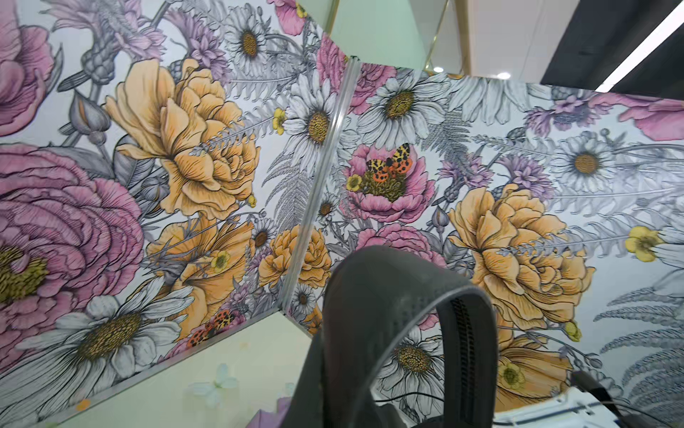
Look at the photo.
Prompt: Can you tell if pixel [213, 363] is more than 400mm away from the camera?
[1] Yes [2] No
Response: 1

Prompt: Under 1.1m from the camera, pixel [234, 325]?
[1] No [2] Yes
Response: 2

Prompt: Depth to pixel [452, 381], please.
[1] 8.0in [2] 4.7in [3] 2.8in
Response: 2

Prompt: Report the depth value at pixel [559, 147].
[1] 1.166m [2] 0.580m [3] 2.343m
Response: 2

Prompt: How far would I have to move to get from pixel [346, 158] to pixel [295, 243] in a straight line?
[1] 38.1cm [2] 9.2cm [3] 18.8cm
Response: 1

